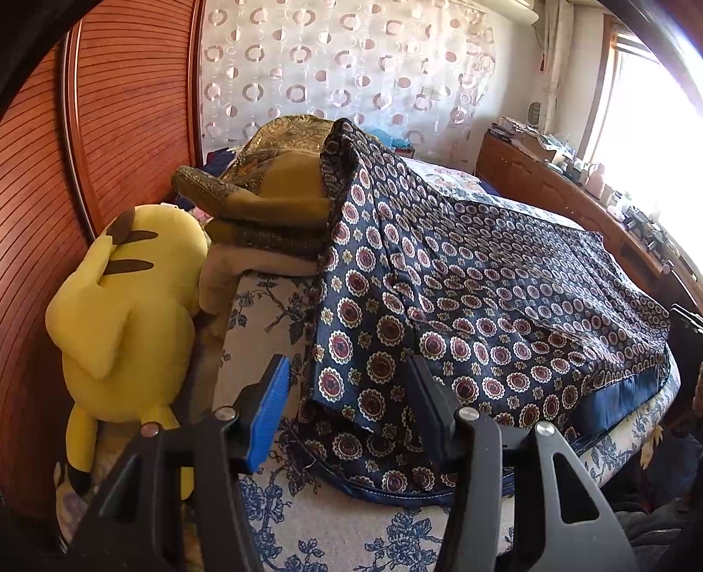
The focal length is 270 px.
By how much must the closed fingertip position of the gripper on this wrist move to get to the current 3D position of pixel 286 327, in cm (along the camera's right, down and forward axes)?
(-4.2, -1.1, 4.6)

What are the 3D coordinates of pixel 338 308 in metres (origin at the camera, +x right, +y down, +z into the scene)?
(-0.005, 0.008, 0.135)

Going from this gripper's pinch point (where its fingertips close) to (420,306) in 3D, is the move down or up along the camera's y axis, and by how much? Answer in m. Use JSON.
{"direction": "up", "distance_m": 0.026}

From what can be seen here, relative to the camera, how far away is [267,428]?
0.079 m

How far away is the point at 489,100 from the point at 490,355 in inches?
95.06

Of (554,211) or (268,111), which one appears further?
(268,111)

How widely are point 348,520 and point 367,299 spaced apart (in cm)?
11.9

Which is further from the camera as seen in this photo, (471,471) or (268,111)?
(268,111)

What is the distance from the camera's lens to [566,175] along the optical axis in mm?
1256

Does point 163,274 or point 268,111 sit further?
point 268,111

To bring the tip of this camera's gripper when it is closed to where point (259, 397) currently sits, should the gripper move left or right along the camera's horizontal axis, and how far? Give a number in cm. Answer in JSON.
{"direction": "left", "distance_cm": 3.1}

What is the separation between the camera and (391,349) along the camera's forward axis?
0.138m

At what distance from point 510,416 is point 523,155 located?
205.9cm

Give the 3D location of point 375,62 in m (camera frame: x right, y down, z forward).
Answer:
(0.183, -1.631, 1.398)

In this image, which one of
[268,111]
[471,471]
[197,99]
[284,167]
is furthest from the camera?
[268,111]

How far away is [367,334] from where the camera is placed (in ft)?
0.455

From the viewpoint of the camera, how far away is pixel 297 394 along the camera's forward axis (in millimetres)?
145

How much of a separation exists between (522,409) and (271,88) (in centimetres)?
211.6

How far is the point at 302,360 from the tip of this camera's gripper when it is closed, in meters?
0.042

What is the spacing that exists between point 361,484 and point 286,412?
2.26 inches

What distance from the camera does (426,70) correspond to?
4.698ft

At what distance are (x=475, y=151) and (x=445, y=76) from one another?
0.722 m

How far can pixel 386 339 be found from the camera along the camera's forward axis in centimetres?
14.0

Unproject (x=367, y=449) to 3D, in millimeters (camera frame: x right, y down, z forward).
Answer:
(9, 78, 118)

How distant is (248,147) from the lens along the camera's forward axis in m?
0.295

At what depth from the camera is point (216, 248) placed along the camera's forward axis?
209mm

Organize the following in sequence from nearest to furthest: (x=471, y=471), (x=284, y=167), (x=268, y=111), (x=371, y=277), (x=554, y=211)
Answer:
1. (x=471, y=471)
2. (x=371, y=277)
3. (x=284, y=167)
4. (x=554, y=211)
5. (x=268, y=111)
